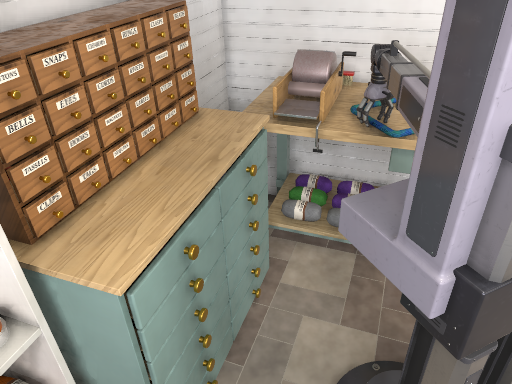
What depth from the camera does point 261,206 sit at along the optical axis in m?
1.598

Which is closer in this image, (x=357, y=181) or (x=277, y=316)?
(x=277, y=316)

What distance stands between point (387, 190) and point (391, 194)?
0.66 inches

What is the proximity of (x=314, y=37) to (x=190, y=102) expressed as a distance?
828mm

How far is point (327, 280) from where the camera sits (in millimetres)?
1905

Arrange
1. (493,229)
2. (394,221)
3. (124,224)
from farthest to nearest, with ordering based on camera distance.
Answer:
(124,224) → (394,221) → (493,229)

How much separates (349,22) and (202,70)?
720mm

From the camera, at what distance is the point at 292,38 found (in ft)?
6.494

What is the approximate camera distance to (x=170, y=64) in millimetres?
1291

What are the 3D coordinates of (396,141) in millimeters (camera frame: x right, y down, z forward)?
(505, -181, 1447)

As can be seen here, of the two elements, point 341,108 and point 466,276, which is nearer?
point 466,276

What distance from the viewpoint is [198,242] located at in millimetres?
1094

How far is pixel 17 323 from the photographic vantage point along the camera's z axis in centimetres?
87.2

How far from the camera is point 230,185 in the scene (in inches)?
49.08

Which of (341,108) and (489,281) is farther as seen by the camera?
(341,108)

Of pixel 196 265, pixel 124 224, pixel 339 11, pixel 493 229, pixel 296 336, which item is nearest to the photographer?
pixel 493 229

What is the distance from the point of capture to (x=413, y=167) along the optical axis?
2.148 feet

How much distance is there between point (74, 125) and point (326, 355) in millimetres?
1229

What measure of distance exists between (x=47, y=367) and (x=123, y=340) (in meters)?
0.227

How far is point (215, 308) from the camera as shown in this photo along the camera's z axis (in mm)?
1300

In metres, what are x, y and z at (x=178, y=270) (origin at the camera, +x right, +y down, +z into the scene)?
(-0.194, 0.197, 1.009)

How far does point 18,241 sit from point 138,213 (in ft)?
0.880

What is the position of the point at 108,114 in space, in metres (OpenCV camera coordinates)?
(-0.386, -0.203, 1.055)
